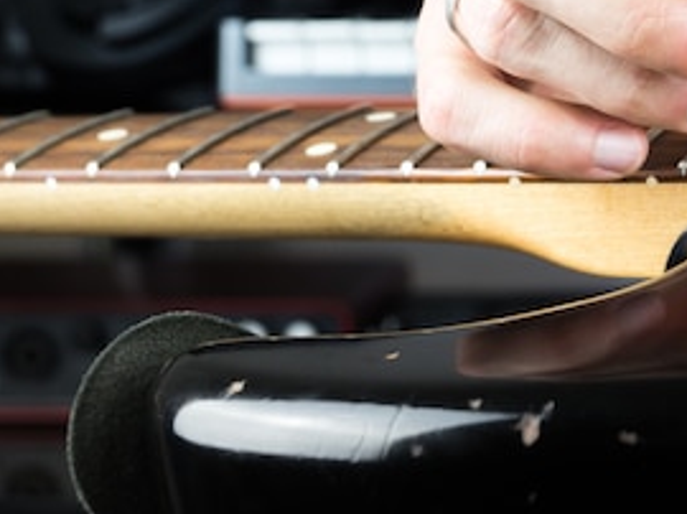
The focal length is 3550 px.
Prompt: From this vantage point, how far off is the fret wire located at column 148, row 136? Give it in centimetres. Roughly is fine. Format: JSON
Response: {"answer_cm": 74}

